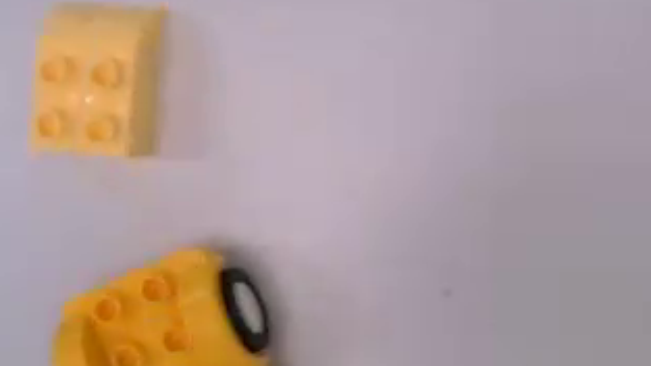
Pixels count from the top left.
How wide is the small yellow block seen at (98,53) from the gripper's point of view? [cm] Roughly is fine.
4 centimetres.
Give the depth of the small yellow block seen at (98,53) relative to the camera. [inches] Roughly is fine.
9 inches.
